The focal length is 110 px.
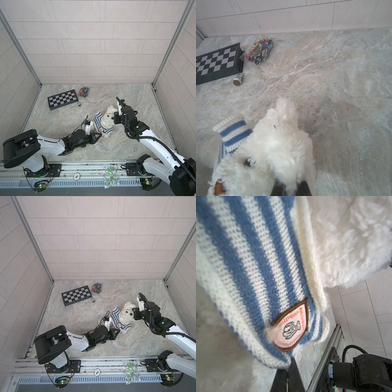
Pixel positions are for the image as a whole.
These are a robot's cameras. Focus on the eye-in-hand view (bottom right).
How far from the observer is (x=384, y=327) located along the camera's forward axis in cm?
53.8

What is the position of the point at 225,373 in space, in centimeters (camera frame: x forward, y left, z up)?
(11.4, 7.7, -8.4)

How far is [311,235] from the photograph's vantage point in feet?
0.249

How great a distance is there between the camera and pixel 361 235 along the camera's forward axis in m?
0.083

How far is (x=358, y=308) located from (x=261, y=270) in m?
0.621

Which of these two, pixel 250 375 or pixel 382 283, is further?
pixel 382 283

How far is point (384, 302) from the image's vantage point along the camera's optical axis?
527 millimetres

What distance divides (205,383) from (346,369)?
33.0 cm

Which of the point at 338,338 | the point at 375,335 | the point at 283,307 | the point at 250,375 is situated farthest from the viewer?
the point at 375,335

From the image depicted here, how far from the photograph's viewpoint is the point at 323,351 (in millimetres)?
355

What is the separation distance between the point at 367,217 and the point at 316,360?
0.309 m

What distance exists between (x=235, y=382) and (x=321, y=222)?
0.173 metres

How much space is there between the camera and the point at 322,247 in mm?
88

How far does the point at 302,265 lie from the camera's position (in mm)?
83

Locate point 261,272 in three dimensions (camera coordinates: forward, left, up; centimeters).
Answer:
(6.5, 2.0, 1.2)

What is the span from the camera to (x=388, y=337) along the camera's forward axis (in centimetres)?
53.6

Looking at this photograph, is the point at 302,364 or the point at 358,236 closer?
the point at 358,236
